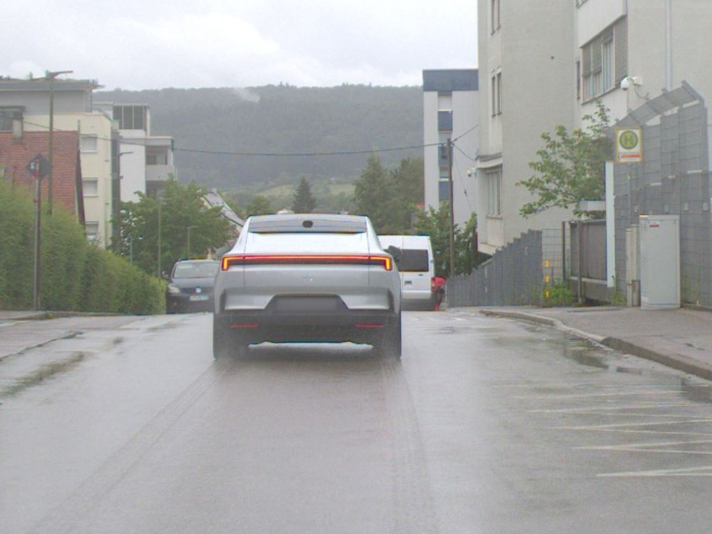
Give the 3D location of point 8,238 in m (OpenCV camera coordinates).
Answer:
(-7.11, -0.58, 54.14)

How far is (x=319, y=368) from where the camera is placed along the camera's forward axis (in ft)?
86.2

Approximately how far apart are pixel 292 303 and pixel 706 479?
12021 millimetres

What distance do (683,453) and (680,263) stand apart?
85.0ft

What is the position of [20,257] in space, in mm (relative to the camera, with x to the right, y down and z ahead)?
(-7180, -220, 56556)

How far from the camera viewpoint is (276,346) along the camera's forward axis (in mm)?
26863

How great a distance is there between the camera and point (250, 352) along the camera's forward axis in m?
26.6

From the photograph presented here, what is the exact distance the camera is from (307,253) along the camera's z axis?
1048 inches

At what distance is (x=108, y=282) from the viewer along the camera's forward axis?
80.2 m

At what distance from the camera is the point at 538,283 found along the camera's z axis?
79.2m

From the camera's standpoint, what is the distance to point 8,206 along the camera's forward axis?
54.6m

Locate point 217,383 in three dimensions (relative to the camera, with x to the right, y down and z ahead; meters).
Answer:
(-1.22, 1.03, 23.40)

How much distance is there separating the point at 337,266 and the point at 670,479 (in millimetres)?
11933

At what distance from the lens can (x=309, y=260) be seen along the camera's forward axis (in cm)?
2635

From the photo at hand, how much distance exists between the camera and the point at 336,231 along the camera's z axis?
27115 millimetres
